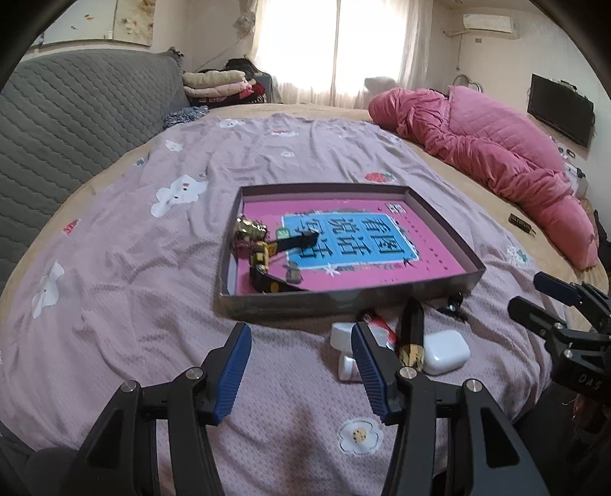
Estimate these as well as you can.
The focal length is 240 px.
Operator: Is it more than 100 mm from the camera to the red-and-white tube at (x=378, y=322)? Answer in JSON.
Robot: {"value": true}
Operator: In this picture, how far from the camera is the point at (x=228, y=363) in millimeters? Answer in JSON.
Robot: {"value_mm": 82}
Operator: Which sits in front relative to the camera, the black strap at (x=296, y=239) or the yellow tape measure at (x=262, y=254)? Answer in JSON.
Robot: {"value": "yellow tape measure"}
